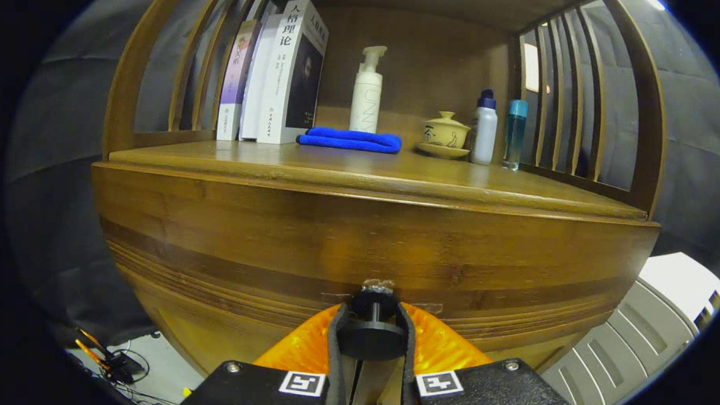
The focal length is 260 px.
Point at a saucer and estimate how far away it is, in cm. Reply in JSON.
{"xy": [442, 152], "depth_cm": 35.7}
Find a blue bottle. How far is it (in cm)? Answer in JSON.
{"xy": [513, 134], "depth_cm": 37.1}
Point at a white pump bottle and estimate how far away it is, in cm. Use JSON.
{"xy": [367, 93], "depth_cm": 34.5}
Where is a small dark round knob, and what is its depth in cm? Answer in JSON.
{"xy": [372, 329], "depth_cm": 11.2}
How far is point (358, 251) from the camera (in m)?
0.147
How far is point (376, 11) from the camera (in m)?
0.377
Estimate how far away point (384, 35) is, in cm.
39.7
